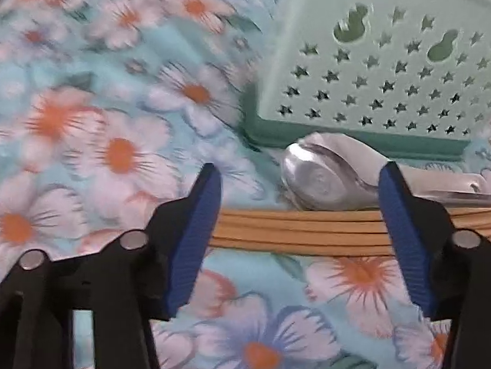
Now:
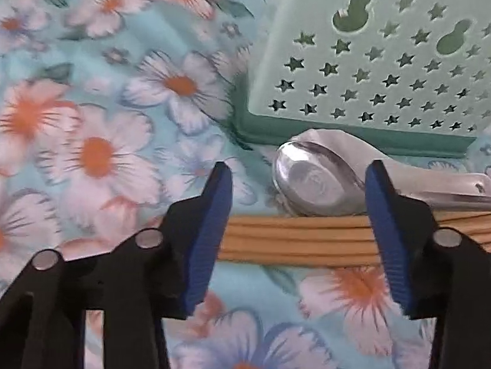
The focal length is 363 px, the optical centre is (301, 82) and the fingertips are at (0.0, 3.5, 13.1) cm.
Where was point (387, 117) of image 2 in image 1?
[385, 121]
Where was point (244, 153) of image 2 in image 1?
[254, 154]
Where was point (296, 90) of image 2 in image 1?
[302, 96]
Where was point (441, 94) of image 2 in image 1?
[435, 99]
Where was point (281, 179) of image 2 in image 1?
[289, 177]
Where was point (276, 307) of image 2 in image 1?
[285, 291]
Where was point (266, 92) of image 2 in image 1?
[274, 99]
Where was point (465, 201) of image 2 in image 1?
[462, 198]
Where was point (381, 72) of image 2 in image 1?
[378, 79]
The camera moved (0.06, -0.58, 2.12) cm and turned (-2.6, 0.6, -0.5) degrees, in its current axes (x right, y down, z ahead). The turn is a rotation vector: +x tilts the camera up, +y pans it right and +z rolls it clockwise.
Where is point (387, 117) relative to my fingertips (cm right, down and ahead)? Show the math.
Match in image 1: (385, 121)
Lens distortion: small
With the camera's turn undone = (385, 121) rotated by (2.6, -0.6, 0.5) degrees = (380, 105)
Shift in y = 105 − 117 = -12 px
Pixels from centre = 105 − 82 = 23 px
Depth = (focal length × move down − pixels from centre × move ahead) ÷ shift = (363 × (-0.58) − 23 × 2.12) ÷ (-12) = (-210.54 − 48.76) ÷ (-12) = -259.3 ÷ (-12) = 21.6 cm
Right of the camera ≈ 5.3 cm
Down from the camera ≈ 2.1 cm
Offset = (right, down, depth) − fingertips = (5.3, 2.1, 21.6) − (0.0, 3.5, 13.1) = (5.3, -1.4, 8.5) cm
Would the fingertips close on that exact spot? no
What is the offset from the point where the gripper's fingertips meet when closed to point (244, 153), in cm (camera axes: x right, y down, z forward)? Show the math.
Match in image 1: (254, 154)
Lens distortion: small
With the camera's turn undone = (254, 154) rotated by (2.6, -0.6, 0.5) degrees = (250, 137)
Shift in y = 137 − 153 = -16 px
Pixels from centre = 137 − 82 = 55 px
Depth = (focal length × move down − pixels from centre × move ahead) ÷ shift = (363 × (-0.58) − 55 × 2.12) ÷ (-16) = (-210.54 − 116.6) ÷ (-16) = -327.14 ÷ (-16) = 20.4 cm
Right of the camera = (x − centre x) × depth ÷ focal length = (244 − 301) × 20.4 ÷ 363 = -3.2 cm
Down from the camera = (y − centre y) × depth ÷ focal length = (153 − 82) × 20.4 ÷ 363 = 4.0 cm
Offset = (right, down, depth) − fingertips = (-3.2, 4.0, 20.4) − (0.0, 3.5, 13.1) = (-3.2, 0.5, 7.3) cm
Would the fingertips close on that exact spot? no
